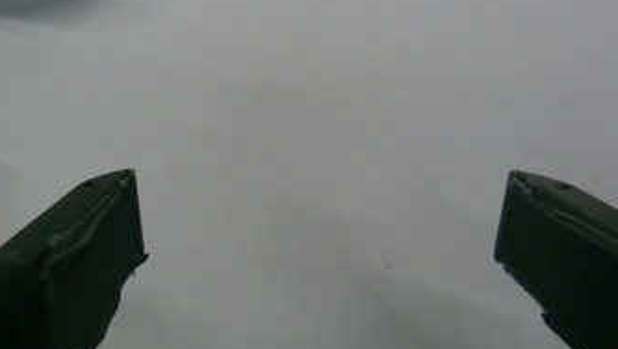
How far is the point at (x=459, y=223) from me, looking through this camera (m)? 0.151
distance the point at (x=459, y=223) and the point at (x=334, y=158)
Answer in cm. 5.2
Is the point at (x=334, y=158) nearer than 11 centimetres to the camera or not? no
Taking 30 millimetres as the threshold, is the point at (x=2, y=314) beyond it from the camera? yes
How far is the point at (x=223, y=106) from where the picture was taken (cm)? 17.6
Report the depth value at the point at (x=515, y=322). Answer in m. 0.133
